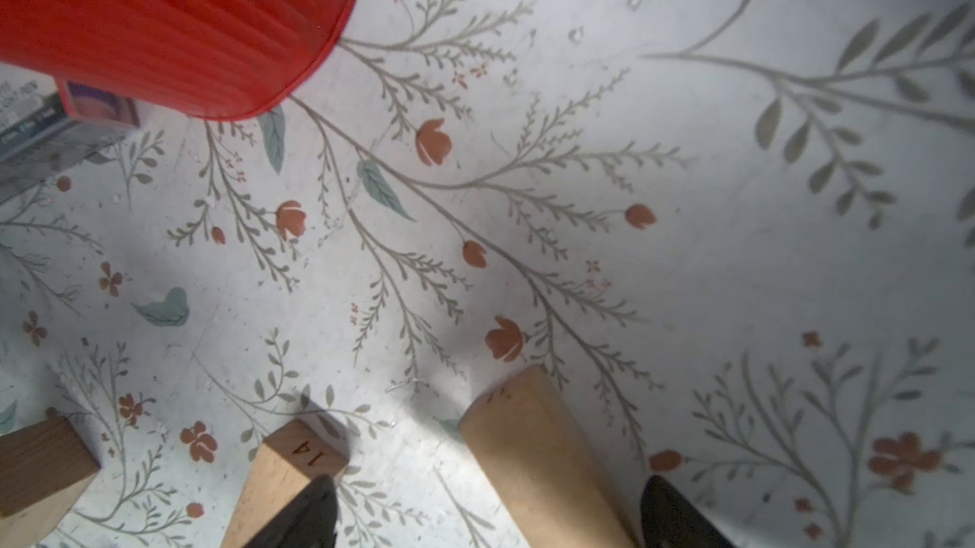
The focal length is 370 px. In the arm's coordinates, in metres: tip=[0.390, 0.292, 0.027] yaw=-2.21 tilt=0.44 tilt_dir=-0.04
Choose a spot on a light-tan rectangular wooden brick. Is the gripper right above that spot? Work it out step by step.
Light-tan rectangular wooden brick: pixel (520, 432)
Where the gripper would land: (487, 490)
Error right in the image ≈ 0.009 m
Error up in the image ≈ 0.015 m
Image right, in the arm's axes = (cos(yaw), sin(yaw)) = (cos(-2.21), sin(-2.21)) = (-0.597, -0.803)
Image up, in the arm's axes = (-sin(yaw), cos(yaw)) = (0.803, -0.597)
Move = error right × image right + error up × image up = 0.009 × (-0.597, -0.803) + 0.015 × (0.803, -0.597) = (0.007, -0.016) m
Target = tip + move = (0.390, 0.292) + (0.007, -0.016) = (0.397, 0.276) m
Length of the move = √(0.007² + (-0.016)²) = 0.017 m
Lined up (within 0.02 m)? 0.017 < 0.02, so yes
